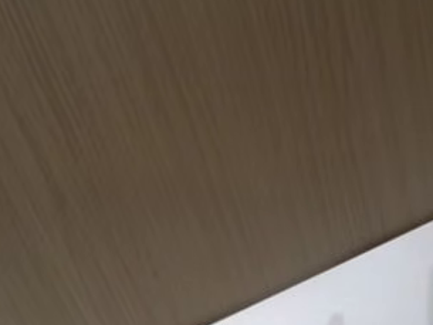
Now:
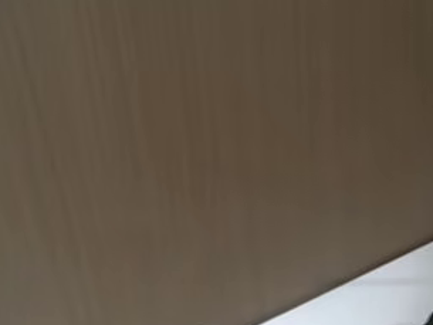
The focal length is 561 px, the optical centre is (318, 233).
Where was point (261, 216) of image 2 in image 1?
[382, 121]
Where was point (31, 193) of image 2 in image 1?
[132, 104]
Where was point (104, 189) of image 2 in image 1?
[205, 96]
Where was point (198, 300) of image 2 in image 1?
[316, 215]
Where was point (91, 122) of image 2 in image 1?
[185, 22]
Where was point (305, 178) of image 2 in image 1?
[432, 74]
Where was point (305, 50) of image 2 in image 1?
out of view
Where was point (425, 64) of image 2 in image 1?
out of view
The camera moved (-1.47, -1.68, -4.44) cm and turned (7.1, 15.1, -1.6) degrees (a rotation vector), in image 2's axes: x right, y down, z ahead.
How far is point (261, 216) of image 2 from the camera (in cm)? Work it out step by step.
In image 1: (382, 121)
Lens distortion: small
Corrected for the turn = (382, 121) rotated by (-7.1, -15.1, 1.6) degrees = (235, 192)
Disparity in x = 235 - 261 = -26 px
Pixels from centre = 235 - 318 = -83 px
Depth = (focal length * move right - pixels from centre * move ahead) / disparity = (561 * (-1.47) - (-83) * (-4.44)) / (-26) = (-824.67 - 368.52) / (-26) = -1193.19 / (-26) = 45.9 cm
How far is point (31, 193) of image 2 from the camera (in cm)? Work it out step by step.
In image 1: (132, 104)
Lens distortion: small
Corrected for the turn = (132, 104) rotated by (-7.1, -15.1, 1.6) degrees = (-42, 156)
Disparity in x = -42 - 31 = -73 px
Pixels from centre = -42 - 318 = -360 px
Depth = (focal length * move right - pixels from centre * move ahead) / disparity = (561 * (-1.47) - (-360) * (-4.44)) / (-73) = (-824.67 - 1598.4) / (-73) = -2423.07 / (-73) = 33.2 cm
